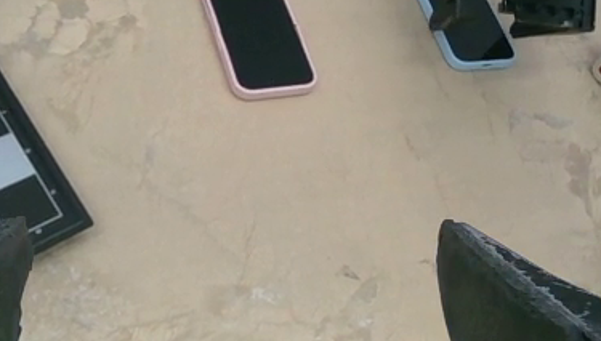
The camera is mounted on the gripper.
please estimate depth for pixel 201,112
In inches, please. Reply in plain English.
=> Seen from the camera, pixel 201,112 lies at a depth of 21.4 in.
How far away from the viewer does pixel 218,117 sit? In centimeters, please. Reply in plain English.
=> In this image, the depth of pixel 218,117 is roughly 54.7 cm.
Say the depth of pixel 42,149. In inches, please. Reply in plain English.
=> Pixel 42,149 appears at a camera distance of 18.3 in.
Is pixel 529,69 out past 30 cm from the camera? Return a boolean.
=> True
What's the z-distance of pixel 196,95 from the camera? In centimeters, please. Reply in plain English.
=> The camera is separated from pixel 196,95 by 55.1 cm.
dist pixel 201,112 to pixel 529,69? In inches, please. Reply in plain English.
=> The Euclidean distance from pixel 201,112 to pixel 529,69 measures 13.5 in.
